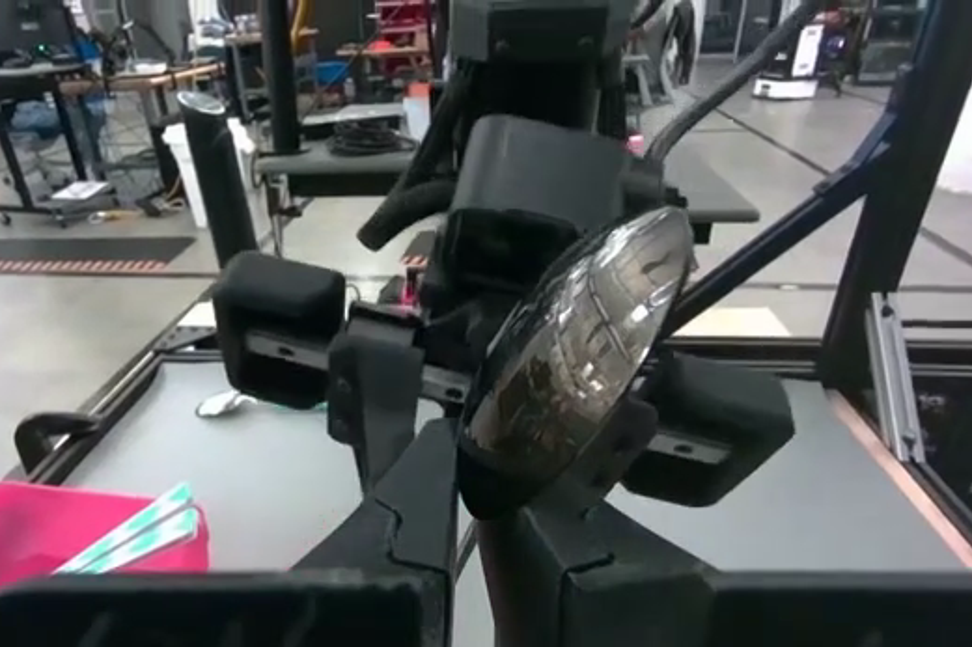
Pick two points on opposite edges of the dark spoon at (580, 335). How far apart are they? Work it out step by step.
Actual size ≈ 5.1 cm
Opposite edges: (467, 505), (665, 209)
Apparent size = √((665 − 467)² + (505 − 209)²) = 356 px
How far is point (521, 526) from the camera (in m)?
0.072
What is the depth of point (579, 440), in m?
0.077
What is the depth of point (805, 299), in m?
2.554
